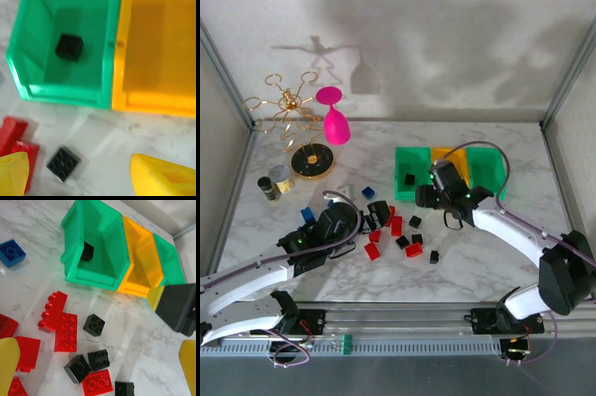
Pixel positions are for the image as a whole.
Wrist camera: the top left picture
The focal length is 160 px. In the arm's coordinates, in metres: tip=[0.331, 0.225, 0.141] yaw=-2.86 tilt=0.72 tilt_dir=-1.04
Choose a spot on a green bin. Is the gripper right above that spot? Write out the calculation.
Green bin: pixel (62, 94)
Spot straight below the gripper: (100, 151)
Offset right in the image ≈ -0.041 m
Offset up in the image ≈ 0.068 m
Image right, in the arm's axes = (cos(yaw), sin(yaw)) = (cos(-2.86), sin(-2.86)) = (-0.961, -0.278)
Image up, in the arm's axes = (-sin(yaw), cos(yaw)) = (0.278, -0.961)
Move = offset right × image right + offset up × image up = -0.041 × (-0.961, -0.278) + 0.068 × (0.278, -0.961) = (0.058, -0.054) m
Target = tip + move = (0.331, 0.225) + (0.058, -0.054) = (0.389, 0.171) m
Distance to move = √(0.058² + (-0.054)²) = 0.079 m
Lined up (within 0.02 m)? 0.079 ≥ 0.02, so no
